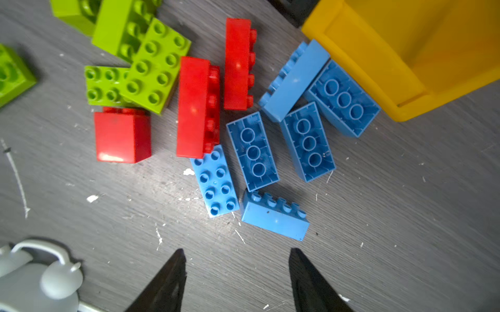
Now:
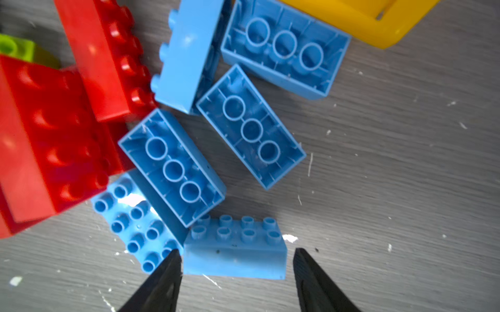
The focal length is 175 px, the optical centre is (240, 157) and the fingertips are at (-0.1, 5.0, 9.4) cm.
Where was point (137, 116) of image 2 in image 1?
[240, 111]
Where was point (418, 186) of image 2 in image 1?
[389, 209]
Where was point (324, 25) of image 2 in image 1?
[368, 97]
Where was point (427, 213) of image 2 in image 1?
[390, 228]
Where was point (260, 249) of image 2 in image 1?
[293, 218]
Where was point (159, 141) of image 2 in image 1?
[251, 131]
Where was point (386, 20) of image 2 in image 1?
[403, 108]
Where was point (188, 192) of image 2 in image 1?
[256, 169]
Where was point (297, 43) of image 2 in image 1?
[351, 101]
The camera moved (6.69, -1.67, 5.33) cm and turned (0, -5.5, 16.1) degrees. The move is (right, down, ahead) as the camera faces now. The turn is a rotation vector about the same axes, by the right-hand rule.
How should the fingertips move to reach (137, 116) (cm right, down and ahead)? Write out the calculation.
Match in image 1: (240, 111)
Lens distortion: small
With the camera's turn undone = (240, 111) rotated by (0, 5.5, -16.1) degrees = (244, 110)
Parallax in x = 244 - 137 = 107 px
Pixels from centre = 244 - 240 = 4 px
Depth = (focal length * move right - pixels from centre * move ahead) / parallax = (175 * 6.69 - 4 * 5.33) / 107 = (1170.75 - 21.32) / 107 = 1149.43 / 107 = 10.7 cm
Right of the camera ≈ -6.3 cm
Down from the camera ≈ -2.3 cm
From the fingertips = (right, down, depth) - fingertips = (-6.3, -2.3, 10.7) - (-0.1, 5.0, 9.4) = (-6.2, -7.3, 1.3) cm
Would closing now pinch that exact spot? no
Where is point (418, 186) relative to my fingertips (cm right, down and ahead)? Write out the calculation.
Match in image 1: (389, 209)
Lens distortion: small, but non-square pixels can throw off triangulation
Estimated depth ≈ 13.1 cm
Right of the camera ≈ 13.4 cm
Down from the camera ≈ 2.0 cm
From the fingertips = (right, down, depth) - fingertips = (13.4, 2.0, 13.1) - (-0.1, 5.0, 9.4) = (13.5, -3.0, 3.7) cm
Would closing now pinch that exact spot? no
